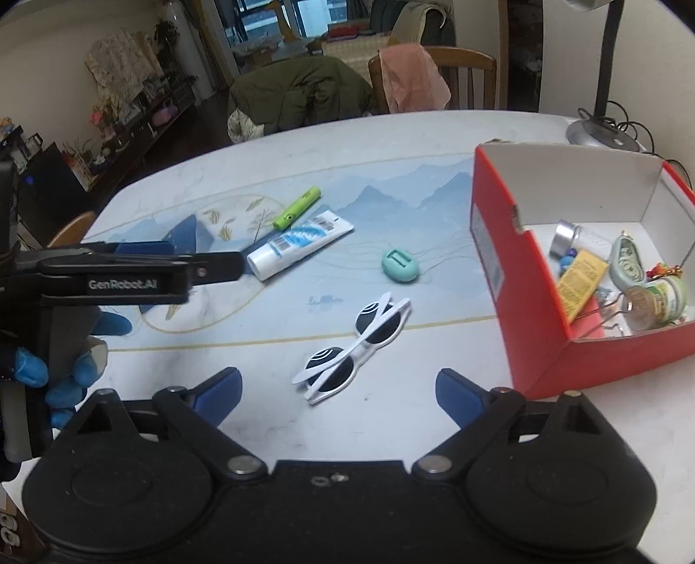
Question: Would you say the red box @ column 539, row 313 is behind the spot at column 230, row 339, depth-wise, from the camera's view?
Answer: No

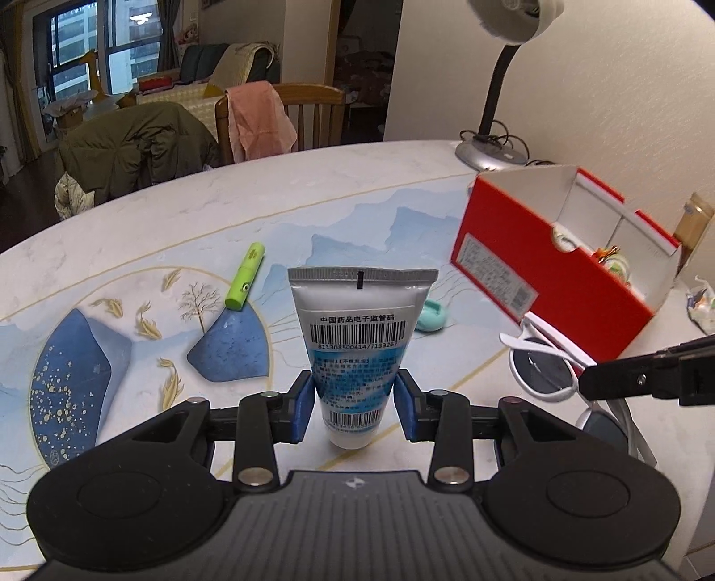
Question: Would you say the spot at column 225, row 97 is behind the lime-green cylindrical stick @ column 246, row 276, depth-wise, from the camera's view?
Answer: Yes

